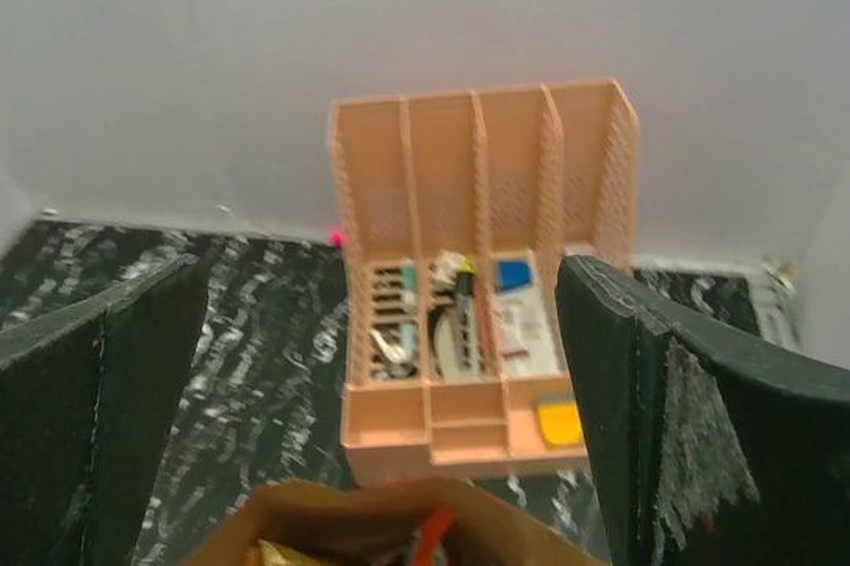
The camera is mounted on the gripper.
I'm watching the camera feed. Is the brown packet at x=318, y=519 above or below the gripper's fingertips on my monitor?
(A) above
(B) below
B

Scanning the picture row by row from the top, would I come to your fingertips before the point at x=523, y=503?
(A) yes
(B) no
A

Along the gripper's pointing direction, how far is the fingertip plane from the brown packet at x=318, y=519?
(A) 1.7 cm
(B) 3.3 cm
A

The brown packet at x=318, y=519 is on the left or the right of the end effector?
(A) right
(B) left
B

